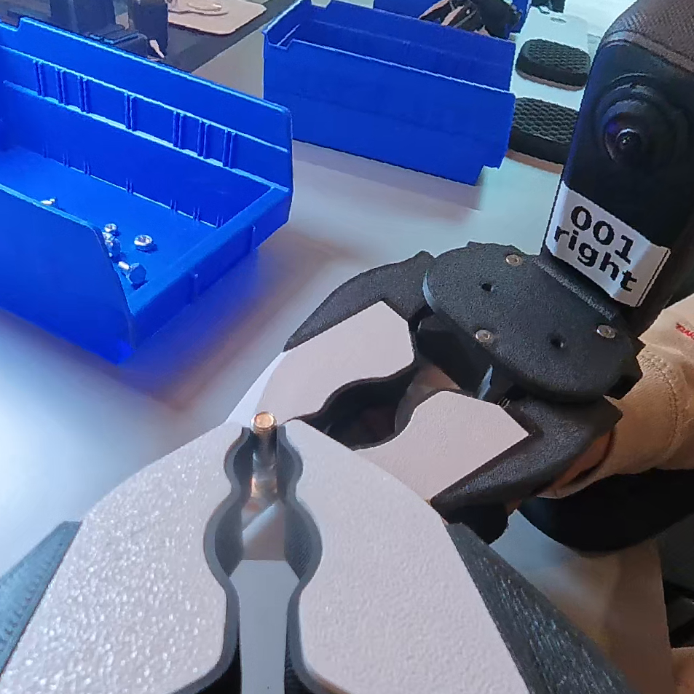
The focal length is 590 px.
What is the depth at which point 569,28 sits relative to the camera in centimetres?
152.4

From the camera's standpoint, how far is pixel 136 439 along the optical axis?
32.5 centimetres

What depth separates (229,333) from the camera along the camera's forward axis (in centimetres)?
41.9

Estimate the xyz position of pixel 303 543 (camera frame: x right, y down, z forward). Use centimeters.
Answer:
(-0.8, 3.4, 9.3)

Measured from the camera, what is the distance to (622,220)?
0.640 feet

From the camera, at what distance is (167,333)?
1.328 ft

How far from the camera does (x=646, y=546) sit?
1.147 ft

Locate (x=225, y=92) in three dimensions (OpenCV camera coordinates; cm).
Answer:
(-9.5, -17.7, 46.8)

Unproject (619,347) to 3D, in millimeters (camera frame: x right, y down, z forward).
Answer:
(84, 4, 206)

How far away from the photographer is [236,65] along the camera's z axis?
93.1 centimetres

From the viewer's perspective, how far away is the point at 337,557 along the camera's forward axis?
0.278 ft

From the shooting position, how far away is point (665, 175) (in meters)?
0.18
